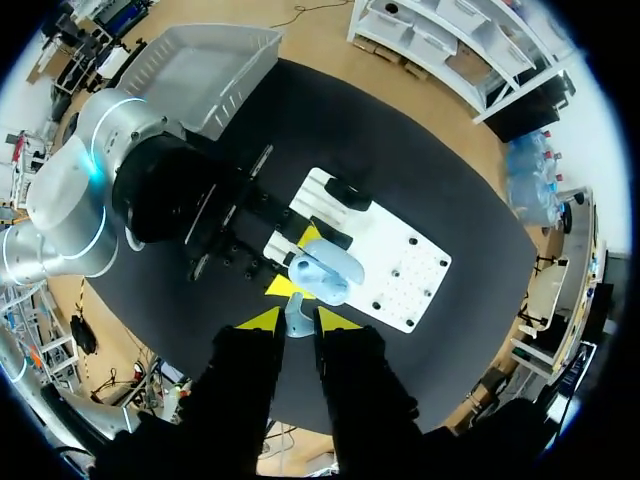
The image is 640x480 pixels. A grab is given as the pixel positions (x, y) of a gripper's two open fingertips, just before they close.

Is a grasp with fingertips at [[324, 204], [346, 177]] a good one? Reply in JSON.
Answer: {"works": true}

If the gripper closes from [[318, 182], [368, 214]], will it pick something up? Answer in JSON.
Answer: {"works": true}

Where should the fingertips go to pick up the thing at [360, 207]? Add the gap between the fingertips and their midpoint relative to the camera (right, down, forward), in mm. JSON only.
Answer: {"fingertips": [[337, 210], [352, 183]], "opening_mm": 48, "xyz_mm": [56, -54, 307]}

